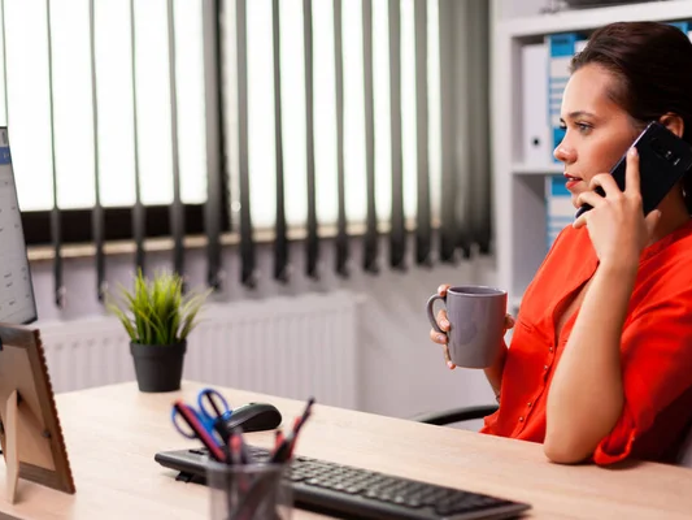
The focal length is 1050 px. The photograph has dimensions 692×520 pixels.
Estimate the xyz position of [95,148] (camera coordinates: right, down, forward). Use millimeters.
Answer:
(-637, -282, 2679)

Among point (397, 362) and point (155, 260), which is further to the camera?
point (397, 362)

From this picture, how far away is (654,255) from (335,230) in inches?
69.8

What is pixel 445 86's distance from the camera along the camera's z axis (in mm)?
3488

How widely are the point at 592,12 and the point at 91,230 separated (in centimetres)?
144

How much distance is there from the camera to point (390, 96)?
10.9 feet

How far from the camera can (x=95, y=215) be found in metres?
2.71

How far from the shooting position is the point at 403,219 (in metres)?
3.39

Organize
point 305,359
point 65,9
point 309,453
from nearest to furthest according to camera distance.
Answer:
1. point 309,453
2. point 65,9
3. point 305,359

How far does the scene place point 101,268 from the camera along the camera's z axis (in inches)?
108

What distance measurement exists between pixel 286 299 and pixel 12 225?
161 cm

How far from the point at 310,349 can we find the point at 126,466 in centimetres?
189

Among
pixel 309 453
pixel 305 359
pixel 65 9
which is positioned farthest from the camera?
pixel 305 359

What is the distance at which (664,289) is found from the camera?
1.48m

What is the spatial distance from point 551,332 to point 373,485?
2.05ft

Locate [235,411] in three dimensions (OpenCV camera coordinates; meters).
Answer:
(-0.16, 0.22, 1.51)

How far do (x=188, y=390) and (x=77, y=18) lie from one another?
4.12 ft

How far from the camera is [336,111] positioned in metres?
3.19

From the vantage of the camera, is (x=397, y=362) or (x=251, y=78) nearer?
(x=251, y=78)

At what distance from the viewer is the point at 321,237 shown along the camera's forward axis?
3.23 meters

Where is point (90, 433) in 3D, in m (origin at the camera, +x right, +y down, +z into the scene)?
(-0.37, 0.25, 1.51)

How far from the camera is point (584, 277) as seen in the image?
168cm

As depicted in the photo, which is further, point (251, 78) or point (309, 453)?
point (251, 78)
